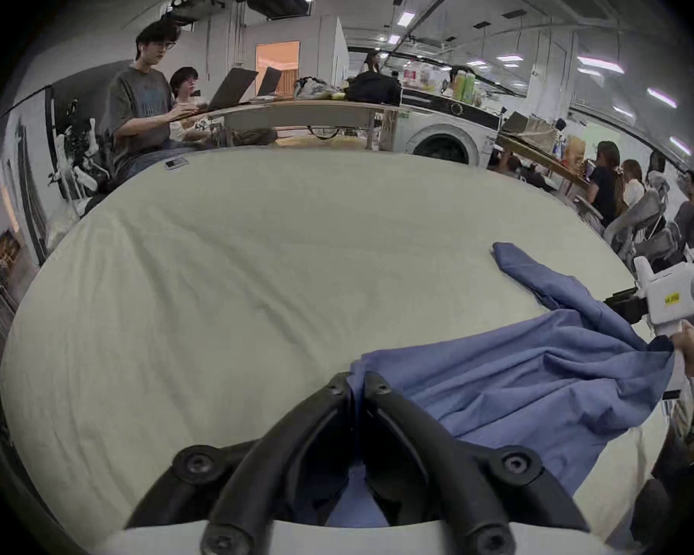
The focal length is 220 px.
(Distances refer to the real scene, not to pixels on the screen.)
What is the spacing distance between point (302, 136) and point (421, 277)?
1.552 m

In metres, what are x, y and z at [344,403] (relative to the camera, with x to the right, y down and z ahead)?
(-0.001, 0.054, 0.084)

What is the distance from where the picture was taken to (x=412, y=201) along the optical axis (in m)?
0.382

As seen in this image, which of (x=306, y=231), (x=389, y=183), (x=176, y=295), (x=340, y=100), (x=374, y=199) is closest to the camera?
(x=176, y=295)

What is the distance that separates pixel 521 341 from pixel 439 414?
0.115m

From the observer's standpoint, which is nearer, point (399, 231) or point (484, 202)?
point (399, 231)

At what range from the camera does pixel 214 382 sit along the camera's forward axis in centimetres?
14.0

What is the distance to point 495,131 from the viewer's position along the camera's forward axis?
2.772ft

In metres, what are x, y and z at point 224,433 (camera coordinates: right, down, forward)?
(-0.088, 0.110, 0.115)

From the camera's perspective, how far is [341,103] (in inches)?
26.52

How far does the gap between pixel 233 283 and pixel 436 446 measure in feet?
0.722

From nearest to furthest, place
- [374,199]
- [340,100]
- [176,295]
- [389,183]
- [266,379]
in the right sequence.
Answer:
1. [266,379]
2. [176,295]
3. [374,199]
4. [389,183]
5. [340,100]

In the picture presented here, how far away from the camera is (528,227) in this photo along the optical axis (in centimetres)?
38.5

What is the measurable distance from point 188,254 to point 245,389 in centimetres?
19.4

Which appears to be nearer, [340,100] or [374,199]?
[374,199]

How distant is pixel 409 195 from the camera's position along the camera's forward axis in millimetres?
402

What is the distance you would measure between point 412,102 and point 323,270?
42.39 inches

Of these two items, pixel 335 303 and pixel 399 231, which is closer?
pixel 335 303

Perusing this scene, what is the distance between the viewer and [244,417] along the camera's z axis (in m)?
0.126

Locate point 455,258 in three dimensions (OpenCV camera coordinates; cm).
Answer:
(14.5, -2.6, 27.0)

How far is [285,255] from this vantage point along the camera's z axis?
24.5 cm

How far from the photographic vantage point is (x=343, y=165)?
0.519 m

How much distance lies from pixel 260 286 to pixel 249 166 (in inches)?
17.17
